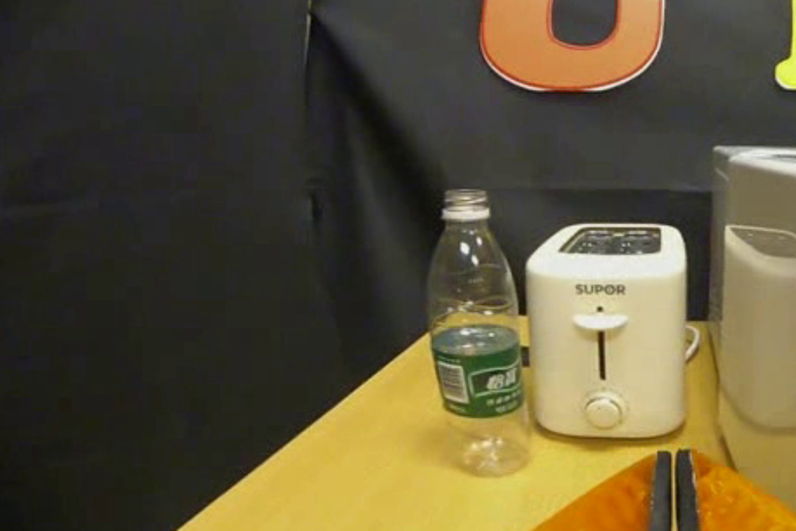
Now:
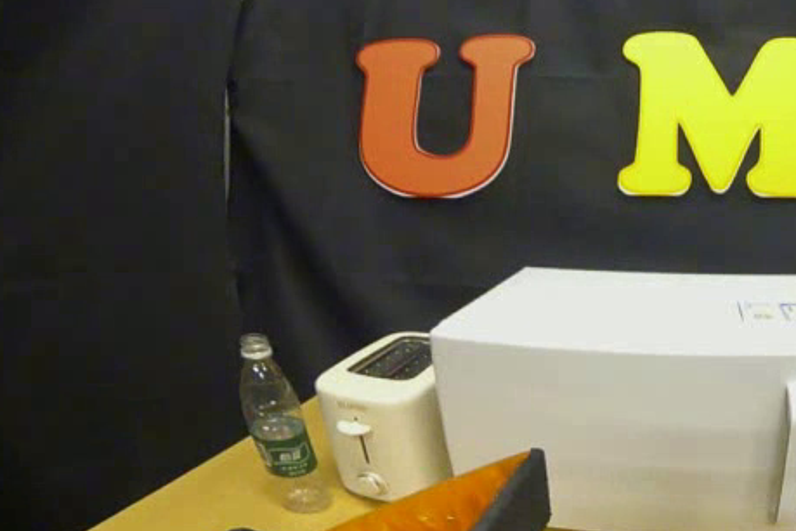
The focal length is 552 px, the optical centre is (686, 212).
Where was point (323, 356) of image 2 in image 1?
[409, 281]
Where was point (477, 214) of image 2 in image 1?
[619, 110]
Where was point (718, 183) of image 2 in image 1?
out of view
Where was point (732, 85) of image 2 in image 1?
out of view
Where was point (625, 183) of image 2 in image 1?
[782, 76]
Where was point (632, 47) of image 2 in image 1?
out of view
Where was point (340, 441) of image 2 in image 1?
[562, 350]
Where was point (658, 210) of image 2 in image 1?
out of view
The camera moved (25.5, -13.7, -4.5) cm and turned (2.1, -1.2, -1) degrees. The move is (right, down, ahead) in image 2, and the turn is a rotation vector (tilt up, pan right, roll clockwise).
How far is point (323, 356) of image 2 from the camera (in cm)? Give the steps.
In image 1: (409, 281)
Lens distortion: too large to triangulate
Estimated depth: about 79.7 cm
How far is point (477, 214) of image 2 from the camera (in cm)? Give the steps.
In image 1: (619, 110)
Lens distortion: too large to triangulate
Estimated depth: about 81.4 cm
